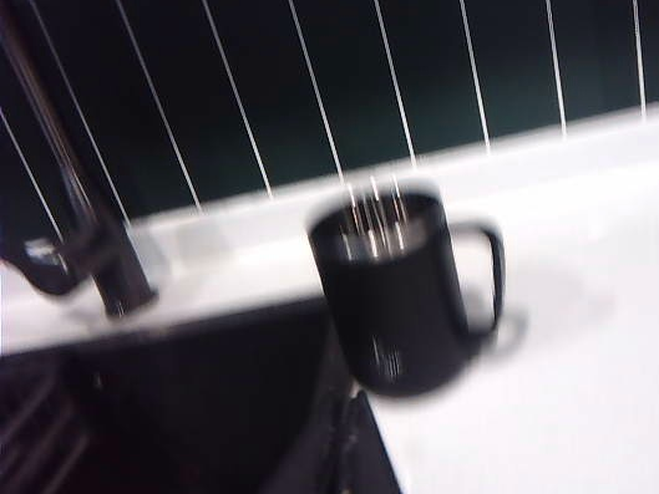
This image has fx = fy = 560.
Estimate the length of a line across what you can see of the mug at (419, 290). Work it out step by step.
Physical size ≈ 12.5 cm
Opposite edges: (391, 190), (445, 381)
Apparent size = √((445 − 391)² + (381 − 190)²) = 198 px
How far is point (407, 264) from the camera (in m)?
0.317
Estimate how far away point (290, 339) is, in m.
0.466
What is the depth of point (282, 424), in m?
0.377
